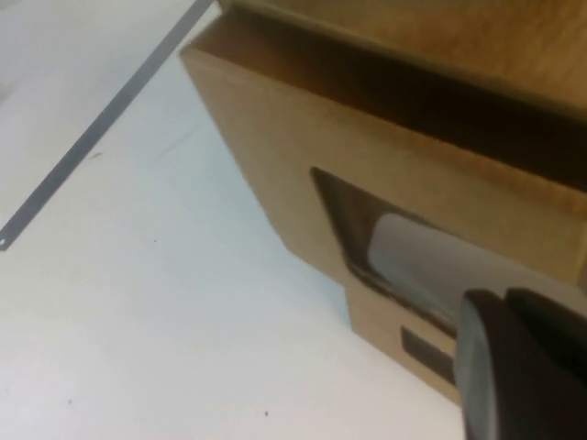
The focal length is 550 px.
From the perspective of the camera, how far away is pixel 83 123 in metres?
0.69

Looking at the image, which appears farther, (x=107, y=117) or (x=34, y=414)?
(x=107, y=117)

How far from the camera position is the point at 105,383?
0.47 meters

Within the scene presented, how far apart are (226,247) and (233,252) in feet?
0.04

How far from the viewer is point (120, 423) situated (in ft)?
1.44

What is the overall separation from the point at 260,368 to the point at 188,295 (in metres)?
0.10

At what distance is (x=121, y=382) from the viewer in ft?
1.51

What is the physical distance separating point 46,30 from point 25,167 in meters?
0.30

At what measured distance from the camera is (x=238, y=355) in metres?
0.45

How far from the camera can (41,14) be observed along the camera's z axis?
0.90 meters

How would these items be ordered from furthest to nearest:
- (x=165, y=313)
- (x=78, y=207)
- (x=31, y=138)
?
(x=31, y=138) → (x=78, y=207) → (x=165, y=313)

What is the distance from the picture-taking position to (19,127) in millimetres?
726

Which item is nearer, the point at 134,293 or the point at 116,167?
the point at 134,293

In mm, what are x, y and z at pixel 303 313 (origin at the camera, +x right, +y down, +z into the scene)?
(14, 71, 452)

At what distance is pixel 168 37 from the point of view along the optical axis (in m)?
0.75

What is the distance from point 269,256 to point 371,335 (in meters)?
0.13

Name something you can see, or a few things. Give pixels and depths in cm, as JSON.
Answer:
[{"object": "thin grey strip", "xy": [91, 137], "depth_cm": 66.8}]

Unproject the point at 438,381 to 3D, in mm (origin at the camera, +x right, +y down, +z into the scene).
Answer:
(101, 104, 371)
